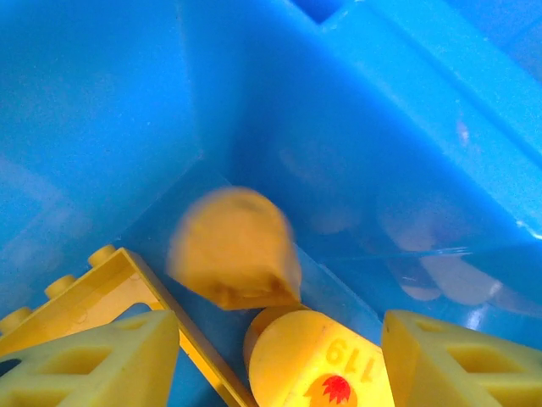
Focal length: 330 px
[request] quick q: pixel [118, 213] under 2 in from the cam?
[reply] no
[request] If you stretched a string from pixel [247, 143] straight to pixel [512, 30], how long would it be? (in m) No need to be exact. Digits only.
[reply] 0.16
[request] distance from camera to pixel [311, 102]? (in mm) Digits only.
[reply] 62
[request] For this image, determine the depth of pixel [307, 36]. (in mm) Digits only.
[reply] 50
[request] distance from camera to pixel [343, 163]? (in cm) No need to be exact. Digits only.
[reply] 7
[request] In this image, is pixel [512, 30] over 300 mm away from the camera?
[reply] no
